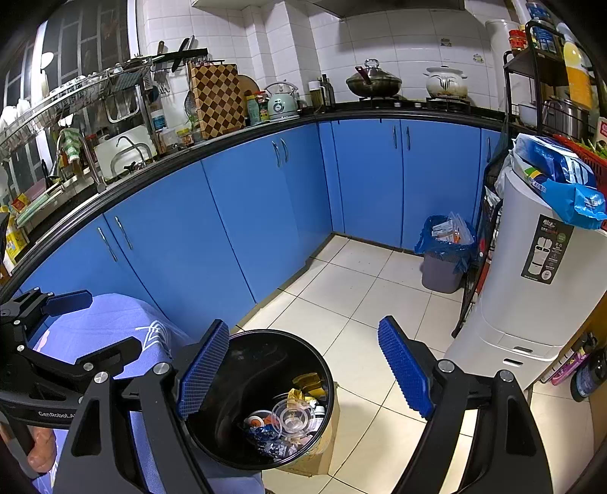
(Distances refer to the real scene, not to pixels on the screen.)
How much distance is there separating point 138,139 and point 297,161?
0.804m

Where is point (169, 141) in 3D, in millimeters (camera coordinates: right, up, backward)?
(-672, 580, -921)

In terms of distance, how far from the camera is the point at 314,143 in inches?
44.08

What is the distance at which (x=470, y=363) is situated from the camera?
49.1 cm

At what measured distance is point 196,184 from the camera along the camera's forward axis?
2.265ft

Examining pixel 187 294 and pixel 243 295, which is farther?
pixel 243 295

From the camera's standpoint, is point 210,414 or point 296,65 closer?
point 210,414

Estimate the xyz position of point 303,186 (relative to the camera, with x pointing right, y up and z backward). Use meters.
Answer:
(0.001, 0.359, -1.130)

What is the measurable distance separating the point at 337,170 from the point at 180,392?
1285 millimetres

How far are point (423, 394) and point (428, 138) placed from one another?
106.4 cm

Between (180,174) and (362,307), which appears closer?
(180,174)

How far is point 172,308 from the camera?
0.720 m

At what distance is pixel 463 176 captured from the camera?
80.8cm

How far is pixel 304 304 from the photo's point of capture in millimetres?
1087

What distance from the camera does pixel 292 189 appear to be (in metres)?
1.064

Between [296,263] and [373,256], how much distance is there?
0.445 metres

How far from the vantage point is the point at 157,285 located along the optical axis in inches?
25.85

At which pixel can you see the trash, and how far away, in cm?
[292, 418], 39.3 cm
